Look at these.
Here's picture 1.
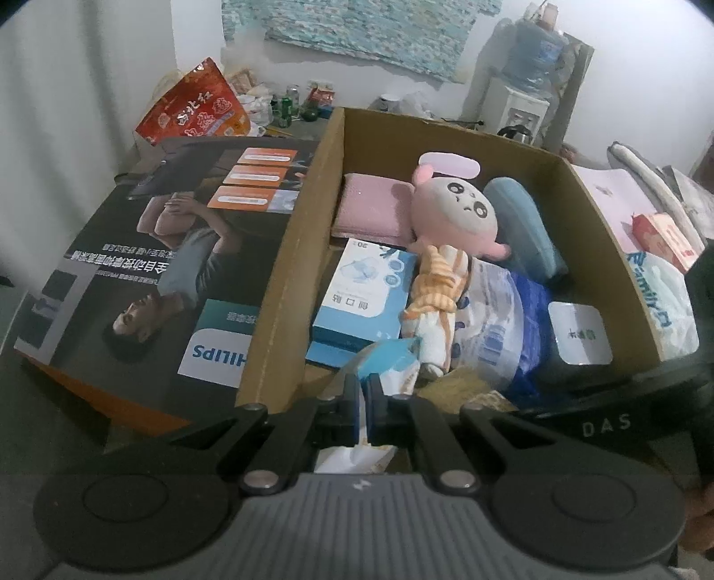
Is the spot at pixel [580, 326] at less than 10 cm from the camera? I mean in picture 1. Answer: no
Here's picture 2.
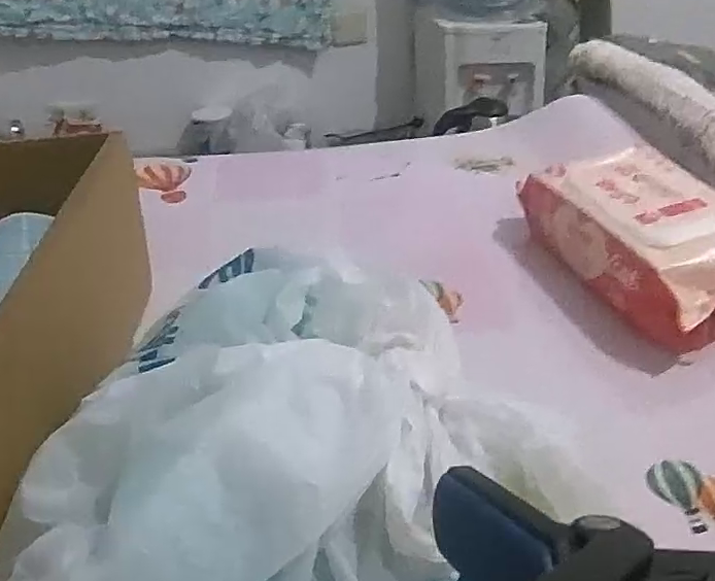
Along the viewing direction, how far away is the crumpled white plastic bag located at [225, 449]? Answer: The crumpled white plastic bag located at [225, 449] appears at a camera distance of 22.2 cm.
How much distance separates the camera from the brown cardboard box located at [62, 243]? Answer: From the lens, the brown cardboard box located at [62, 243] is about 33.0 cm away.
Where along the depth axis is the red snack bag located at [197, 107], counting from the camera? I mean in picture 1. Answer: The red snack bag located at [197, 107] lies at roughly 102.3 cm from the camera.
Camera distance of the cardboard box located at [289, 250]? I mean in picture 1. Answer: The depth of the cardboard box located at [289, 250] is 19.6 cm.
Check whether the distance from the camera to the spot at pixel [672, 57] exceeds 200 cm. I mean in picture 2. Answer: no
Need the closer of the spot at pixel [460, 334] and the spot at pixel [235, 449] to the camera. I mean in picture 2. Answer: Weighing the spot at pixel [460, 334] against the spot at pixel [235, 449] for camera distance, the nearer is the spot at pixel [235, 449].
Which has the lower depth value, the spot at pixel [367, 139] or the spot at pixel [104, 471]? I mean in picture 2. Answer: Weighing the spot at pixel [367, 139] against the spot at pixel [104, 471] for camera distance, the nearer is the spot at pixel [104, 471].
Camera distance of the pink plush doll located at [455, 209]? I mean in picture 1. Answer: In camera coordinates, the pink plush doll located at [455, 209] has a depth of 30.2 cm.
